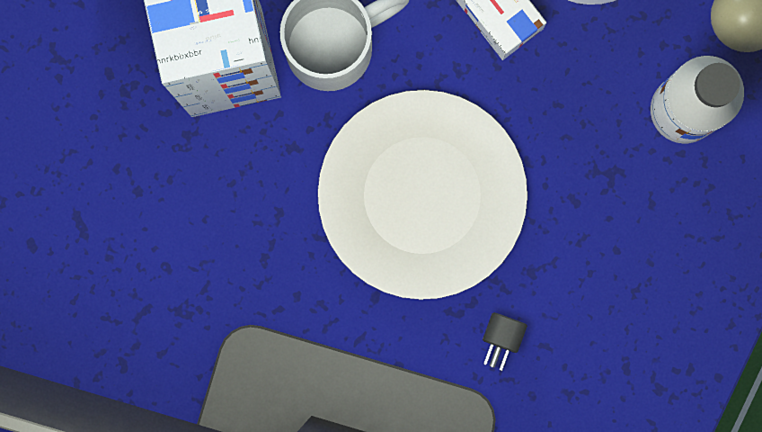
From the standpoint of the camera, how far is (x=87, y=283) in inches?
63.71

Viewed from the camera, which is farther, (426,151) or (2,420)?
(426,151)

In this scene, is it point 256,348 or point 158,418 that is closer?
point 158,418

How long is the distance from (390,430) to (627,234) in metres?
0.238

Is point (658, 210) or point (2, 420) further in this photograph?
point (658, 210)

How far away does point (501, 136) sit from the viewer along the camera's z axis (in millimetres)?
1610

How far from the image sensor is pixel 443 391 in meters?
1.603

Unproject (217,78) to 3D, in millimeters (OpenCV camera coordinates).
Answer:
(-112, -95, 1443)

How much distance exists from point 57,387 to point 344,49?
351mm

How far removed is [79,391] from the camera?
1.506 meters

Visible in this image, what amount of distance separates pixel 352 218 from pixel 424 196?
0.058 metres

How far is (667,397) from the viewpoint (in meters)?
1.613

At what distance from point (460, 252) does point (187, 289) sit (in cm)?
21.3

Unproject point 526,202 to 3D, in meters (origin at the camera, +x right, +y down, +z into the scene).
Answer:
(0.111, -0.010, 1.606)

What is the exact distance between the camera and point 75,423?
1.234 metres

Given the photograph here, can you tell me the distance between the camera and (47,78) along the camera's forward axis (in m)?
1.627

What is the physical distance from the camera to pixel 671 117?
153.9 cm
